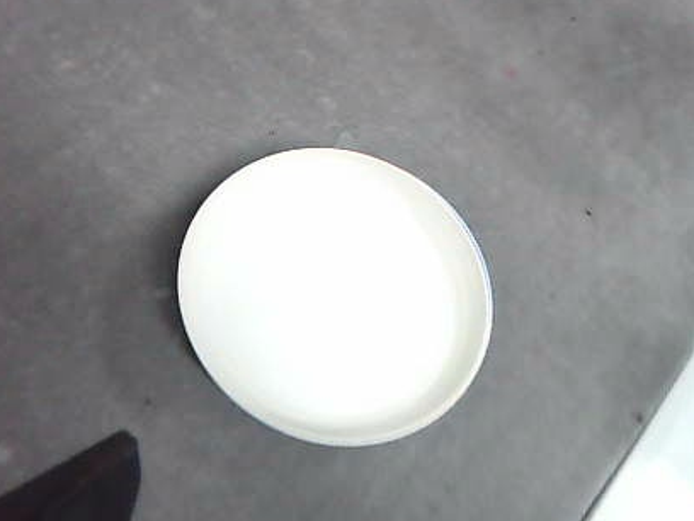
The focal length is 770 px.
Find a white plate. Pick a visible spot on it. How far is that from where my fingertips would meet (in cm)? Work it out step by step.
Where the fingertips would meet: at (434, 448), depth ≈ 12.3 cm
White plate: at (334, 295), depth ≈ 51.2 cm
Forward = object depth - fingertip depth = 51.2 - 12.3 = 38.9 cm
Right of the fingertips ≈ -6.3 cm
Down from the fingertips ≈ -0.8 cm
Straight-line distance = sqrt(forward^2 + right^2 + down^2) = sqrt(38.9^2 + (-6.3)^2 + (-0.8)^2) = 39.4 cm
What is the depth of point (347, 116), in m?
0.58
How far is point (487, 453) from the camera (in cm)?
51.2
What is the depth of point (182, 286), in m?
0.47
